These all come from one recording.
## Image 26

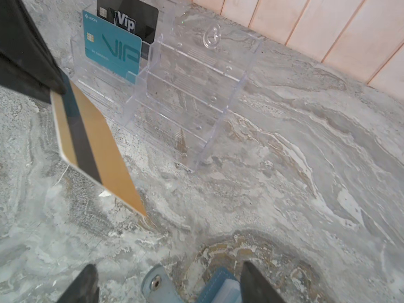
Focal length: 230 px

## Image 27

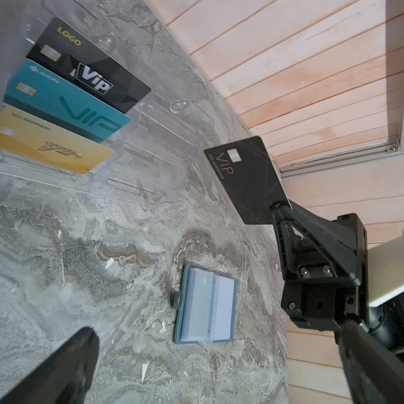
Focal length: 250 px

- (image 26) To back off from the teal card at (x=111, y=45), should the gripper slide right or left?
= right
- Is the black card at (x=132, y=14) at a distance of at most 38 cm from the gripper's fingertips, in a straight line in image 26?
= Yes
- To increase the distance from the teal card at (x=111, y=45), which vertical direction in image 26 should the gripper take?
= down
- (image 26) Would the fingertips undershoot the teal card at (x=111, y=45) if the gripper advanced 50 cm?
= No
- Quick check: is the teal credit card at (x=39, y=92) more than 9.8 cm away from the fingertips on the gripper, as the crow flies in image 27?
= Yes
